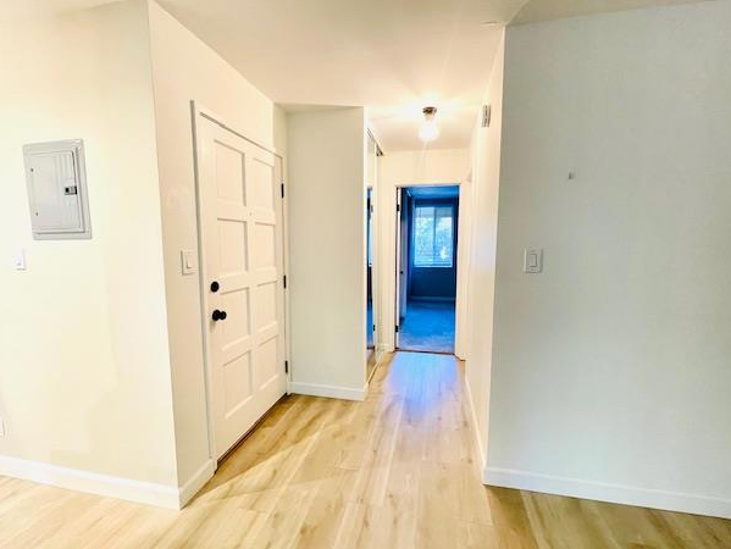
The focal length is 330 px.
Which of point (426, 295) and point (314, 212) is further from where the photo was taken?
point (426, 295)

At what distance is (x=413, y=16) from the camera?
1.48 metres

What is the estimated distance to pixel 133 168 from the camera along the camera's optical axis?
1508 millimetres

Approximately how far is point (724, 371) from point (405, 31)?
220 cm

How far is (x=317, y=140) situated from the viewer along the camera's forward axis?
2.64 m

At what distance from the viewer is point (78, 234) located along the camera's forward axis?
161cm

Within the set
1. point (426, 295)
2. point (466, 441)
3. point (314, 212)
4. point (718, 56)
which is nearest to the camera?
point (718, 56)

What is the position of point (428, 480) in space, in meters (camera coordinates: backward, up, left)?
(-1.83, -1.15, -0.36)

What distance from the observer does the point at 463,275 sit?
354cm

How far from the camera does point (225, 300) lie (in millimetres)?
1991

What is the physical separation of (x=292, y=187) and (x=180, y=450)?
1940 millimetres

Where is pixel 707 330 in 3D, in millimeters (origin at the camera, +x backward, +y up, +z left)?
(-1494, -259, -1591)

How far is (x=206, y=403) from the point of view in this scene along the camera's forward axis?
1.84 metres

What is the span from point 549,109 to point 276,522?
7.72 feet

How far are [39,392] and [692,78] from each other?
11.6 ft

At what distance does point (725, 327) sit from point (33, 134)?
3.39 meters

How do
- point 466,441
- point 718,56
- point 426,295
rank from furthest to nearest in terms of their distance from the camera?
point 426,295 > point 466,441 > point 718,56

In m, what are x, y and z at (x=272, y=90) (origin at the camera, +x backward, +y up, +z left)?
(-2.27, 1.25, 0.63)

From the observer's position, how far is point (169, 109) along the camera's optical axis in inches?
60.3

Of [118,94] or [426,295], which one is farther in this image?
[426,295]

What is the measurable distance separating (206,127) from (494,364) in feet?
6.47

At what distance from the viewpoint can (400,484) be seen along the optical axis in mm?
1793
